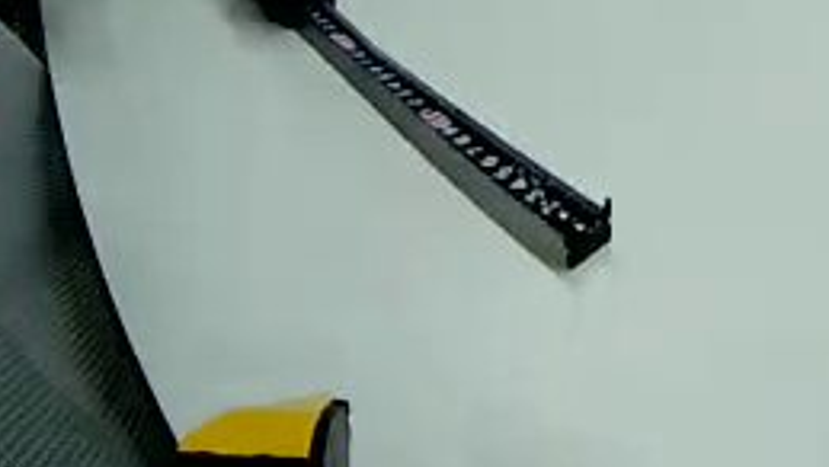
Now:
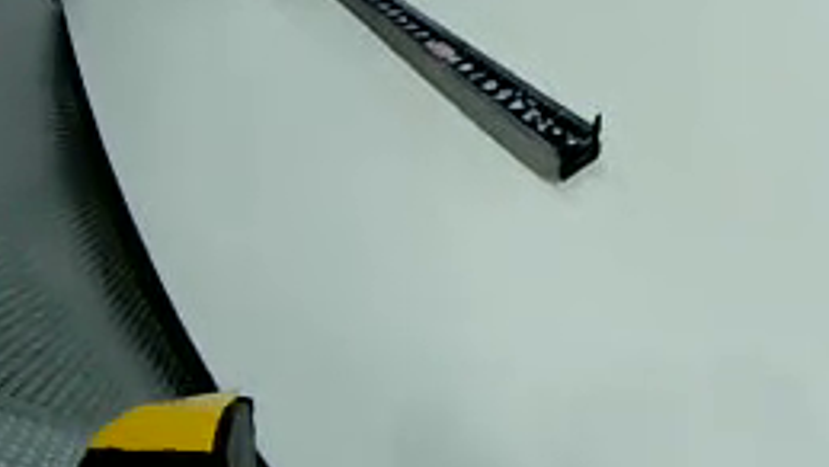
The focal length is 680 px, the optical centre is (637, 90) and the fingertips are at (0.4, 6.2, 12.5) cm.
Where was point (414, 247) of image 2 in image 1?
[410, 348]
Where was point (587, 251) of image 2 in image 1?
[598, 343]
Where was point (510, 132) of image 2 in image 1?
[513, 215]
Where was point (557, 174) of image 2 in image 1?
[564, 263]
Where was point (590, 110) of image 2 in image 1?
[598, 192]
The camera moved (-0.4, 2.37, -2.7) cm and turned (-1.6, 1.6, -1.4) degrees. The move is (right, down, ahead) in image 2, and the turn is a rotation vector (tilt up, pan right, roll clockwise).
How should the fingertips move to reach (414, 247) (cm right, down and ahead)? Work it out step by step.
Match in image 1: (410, 348)
Lens distortion: too large to triangulate
Depth by eye ~ 26.0 cm
Right of the camera ~ -9.0 cm
Down from the camera ~ 6.4 cm
From the fingertips = (right, down, depth) - fingertips = (-9.0, 6.4, 26.0) - (0.4, 6.2, 12.5) = (-9.4, 0.2, 13.5) cm
If I closed now, would that point be between the fingertips? no
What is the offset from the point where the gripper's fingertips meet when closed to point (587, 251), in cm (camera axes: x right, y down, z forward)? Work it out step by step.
Match in image 1: (598, 343)
Lens distortion: too large to triangulate
Depth by eye ~ 26.7 cm
Right of the camera = (x - centre x) * depth / focal length = (587 - 637) * 26.7 / 680 = -2.0 cm
Down from the camera = (y - centre y) * depth / focal length = (251 - 90) * 26.7 / 680 = 6.3 cm
From the fingertips = (right, down, depth) - fingertips = (-2.0, 6.3, 26.7) - (0.4, 6.2, 12.5) = (-2.4, 0.1, 14.2) cm
If I closed now, would that point be between the fingertips? no
